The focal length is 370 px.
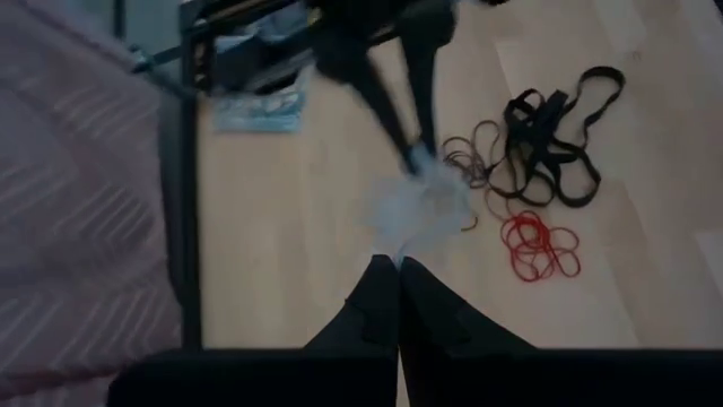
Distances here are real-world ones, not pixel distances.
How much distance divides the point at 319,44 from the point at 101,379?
110.5 centimetres

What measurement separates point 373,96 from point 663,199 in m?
0.385

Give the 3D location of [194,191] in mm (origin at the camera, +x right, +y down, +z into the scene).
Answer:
(-259, -23, 558)

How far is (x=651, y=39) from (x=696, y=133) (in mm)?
131

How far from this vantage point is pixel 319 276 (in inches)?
18.82

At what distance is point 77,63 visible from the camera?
41.94 inches

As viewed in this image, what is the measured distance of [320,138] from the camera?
53.0 cm

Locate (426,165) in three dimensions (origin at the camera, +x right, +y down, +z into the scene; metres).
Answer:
(0.035, -0.023, 0.206)

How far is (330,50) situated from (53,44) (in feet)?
4.073

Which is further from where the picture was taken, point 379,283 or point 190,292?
point 190,292

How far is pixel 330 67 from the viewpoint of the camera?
0.182 m

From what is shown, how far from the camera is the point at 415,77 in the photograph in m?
0.184

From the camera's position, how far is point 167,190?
54.08 inches

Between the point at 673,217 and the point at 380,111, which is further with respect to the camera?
the point at 673,217

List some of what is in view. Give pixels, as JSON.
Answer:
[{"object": "clear bag", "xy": [398, 245]}]

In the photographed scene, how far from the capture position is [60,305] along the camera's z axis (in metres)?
0.899

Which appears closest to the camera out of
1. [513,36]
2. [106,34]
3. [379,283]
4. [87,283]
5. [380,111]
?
[379,283]

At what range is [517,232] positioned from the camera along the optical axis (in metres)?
0.426
